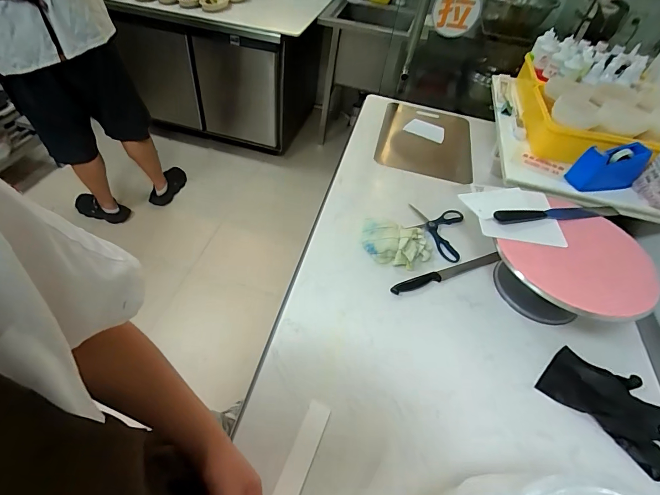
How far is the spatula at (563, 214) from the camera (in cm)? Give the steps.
Edges: (493, 217), (616, 212)
Real size ≈ 26.5 cm
Apparent size = √((616 - 493)² + (217 - 212)²) = 123 px
Focal length ≈ 350 px
Distance = focal length · real size / apparent size = 350 · 26.5 / 123 = 75.4 cm
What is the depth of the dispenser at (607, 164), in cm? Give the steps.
Edges: (564, 174), (647, 165)
Real size ≈ 19.0 cm
Apparent size = √((647 - 564)² + (174 - 165)²) = 83 px
Distance = focal length · real size / apparent size = 350 · 19.0 / 83 = 80.1 cm
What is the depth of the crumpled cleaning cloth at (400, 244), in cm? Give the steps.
Edges: (360, 237), (431, 252)
Real size ≈ 17.2 cm
Apparent size = √((431 - 360)² + (252 - 237)²) = 73 px
Distance = focal length · real size / apparent size = 350 · 17.2 / 73 = 82.5 cm
